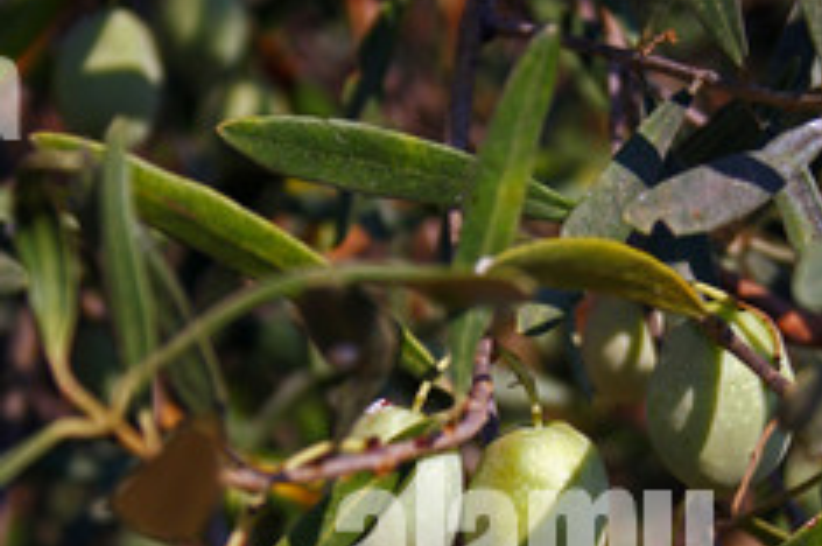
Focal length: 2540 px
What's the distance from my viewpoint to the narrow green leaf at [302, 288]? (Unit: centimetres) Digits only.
28.7
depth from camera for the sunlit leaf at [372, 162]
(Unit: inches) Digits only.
12.9
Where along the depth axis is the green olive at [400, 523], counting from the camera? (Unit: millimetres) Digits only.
313
